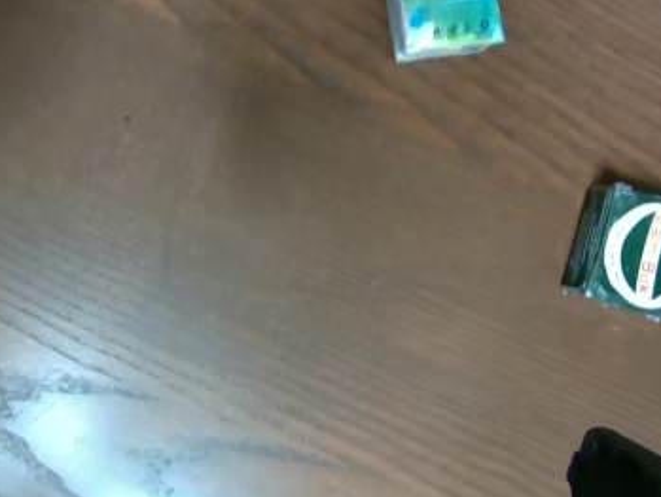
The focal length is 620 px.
Operator: Operator question: how far should I jog the arm left/right and up/down to center on the mint-green crinkled plastic packet? Tell me briefly.
Robot: Just 8.5 centimeters right and 4.5 centimeters up.
Operator: How far forward is the mint-green crinkled plastic packet, measured from the fingertips along where the gripper points? Tell me briefly.
Robot: 25.1 centimeters from the fingertips.
